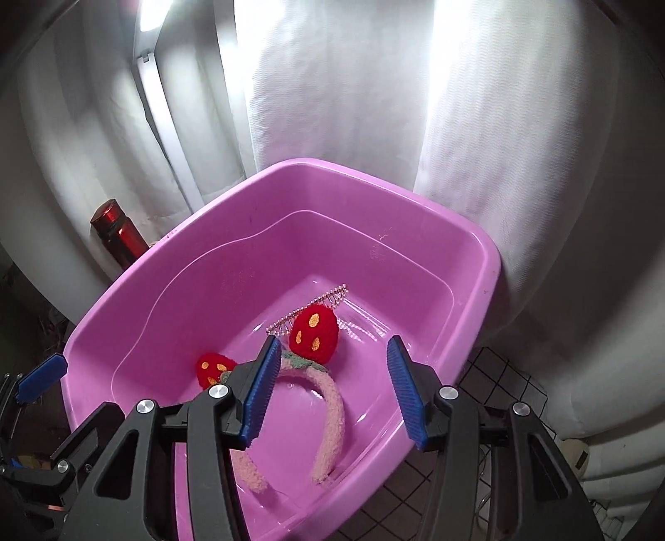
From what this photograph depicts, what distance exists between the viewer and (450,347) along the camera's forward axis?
0.416ft

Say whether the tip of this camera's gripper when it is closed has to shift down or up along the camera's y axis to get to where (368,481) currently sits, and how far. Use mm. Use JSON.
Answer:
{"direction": "down", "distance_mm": 53}

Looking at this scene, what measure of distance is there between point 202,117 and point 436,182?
405 mm

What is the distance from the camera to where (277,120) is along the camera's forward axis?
0.222m

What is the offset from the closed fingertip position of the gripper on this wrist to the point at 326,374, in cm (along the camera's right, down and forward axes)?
(-0.9, 5.9, 12.7)

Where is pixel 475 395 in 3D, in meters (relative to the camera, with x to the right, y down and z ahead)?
(0.181, 0.143, 0.270)

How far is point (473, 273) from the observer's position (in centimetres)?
17.3

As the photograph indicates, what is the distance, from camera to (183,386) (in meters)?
0.280

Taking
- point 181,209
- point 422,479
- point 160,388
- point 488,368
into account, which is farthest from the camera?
point 181,209

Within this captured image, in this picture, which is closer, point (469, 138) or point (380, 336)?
point (469, 138)

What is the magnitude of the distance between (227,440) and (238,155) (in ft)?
1.745

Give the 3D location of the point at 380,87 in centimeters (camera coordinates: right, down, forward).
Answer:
(4.7, -19.9, 20.0)

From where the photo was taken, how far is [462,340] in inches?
5.07

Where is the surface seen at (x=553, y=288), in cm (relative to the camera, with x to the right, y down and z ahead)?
(22.8, 0.5, 19.4)

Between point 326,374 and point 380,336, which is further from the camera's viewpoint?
point 380,336

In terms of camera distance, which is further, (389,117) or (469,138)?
(389,117)

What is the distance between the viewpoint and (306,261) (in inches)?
14.21

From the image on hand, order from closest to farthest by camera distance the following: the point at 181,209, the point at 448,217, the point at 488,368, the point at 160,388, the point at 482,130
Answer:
the point at 482,130 → the point at 448,217 → the point at 160,388 → the point at 488,368 → the point at 181,209

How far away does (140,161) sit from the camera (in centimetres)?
31.5

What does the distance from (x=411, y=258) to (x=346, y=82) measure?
7.63 inches

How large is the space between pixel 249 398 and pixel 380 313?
0.894 feet

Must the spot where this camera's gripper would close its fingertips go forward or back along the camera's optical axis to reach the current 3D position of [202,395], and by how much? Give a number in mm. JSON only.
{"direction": "back", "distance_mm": 59}

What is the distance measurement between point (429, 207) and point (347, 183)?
88mm

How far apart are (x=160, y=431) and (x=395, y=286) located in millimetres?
261

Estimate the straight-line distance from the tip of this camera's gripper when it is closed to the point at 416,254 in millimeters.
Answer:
147

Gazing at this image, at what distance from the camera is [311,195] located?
0.282m

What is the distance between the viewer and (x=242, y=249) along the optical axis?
27.6 cm
